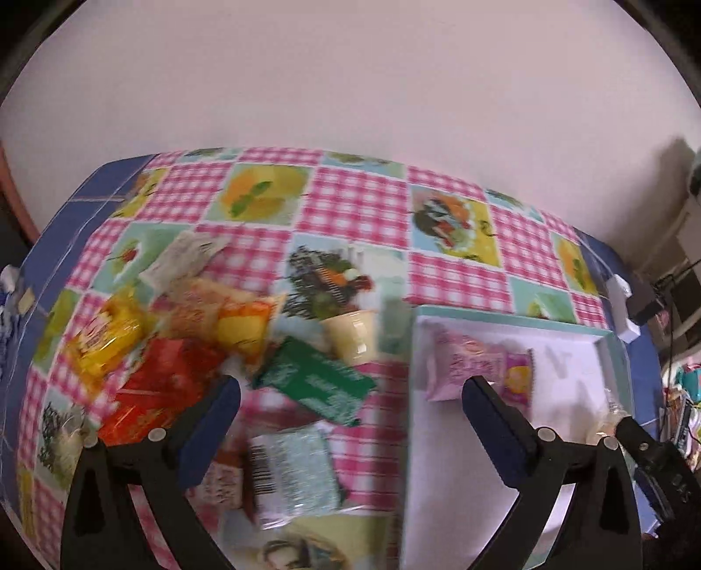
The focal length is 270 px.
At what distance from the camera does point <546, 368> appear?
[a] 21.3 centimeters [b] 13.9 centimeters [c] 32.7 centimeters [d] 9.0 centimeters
[a]
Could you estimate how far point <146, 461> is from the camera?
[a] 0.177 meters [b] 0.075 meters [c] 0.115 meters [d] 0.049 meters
[d]
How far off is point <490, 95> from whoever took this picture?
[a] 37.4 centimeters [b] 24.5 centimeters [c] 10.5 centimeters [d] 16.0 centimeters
[b]
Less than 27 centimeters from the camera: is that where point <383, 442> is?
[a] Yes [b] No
[a]
